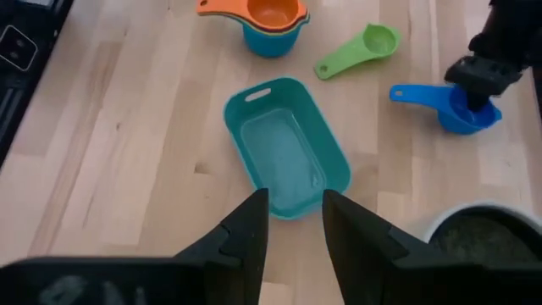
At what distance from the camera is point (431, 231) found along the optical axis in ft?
0.680

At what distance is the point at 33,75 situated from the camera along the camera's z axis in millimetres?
354

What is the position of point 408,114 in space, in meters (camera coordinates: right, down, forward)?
(0.193, -0.053, 0.383)

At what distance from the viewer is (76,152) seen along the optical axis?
332 mm

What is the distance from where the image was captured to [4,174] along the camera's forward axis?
0.318 meters

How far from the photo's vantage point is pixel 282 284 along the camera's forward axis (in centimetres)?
31.0

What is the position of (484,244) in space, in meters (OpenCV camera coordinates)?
(0.180, 0.077, 0.228)

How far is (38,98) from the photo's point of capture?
0.348 m

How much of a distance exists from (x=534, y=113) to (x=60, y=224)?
643mm

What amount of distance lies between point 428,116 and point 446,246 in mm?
218

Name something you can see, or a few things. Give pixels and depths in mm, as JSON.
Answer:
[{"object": "green cup", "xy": [360, 49], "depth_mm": 387}]

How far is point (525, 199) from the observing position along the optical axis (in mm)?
356

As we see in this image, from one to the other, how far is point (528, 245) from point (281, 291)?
0.233 m

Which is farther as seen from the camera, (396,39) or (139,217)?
(396,39)

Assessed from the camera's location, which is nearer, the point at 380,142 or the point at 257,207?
the point at 257,207

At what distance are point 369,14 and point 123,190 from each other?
17.13 inches

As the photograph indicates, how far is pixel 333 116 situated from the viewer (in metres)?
0.375

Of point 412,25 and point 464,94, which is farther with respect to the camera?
point 412,25
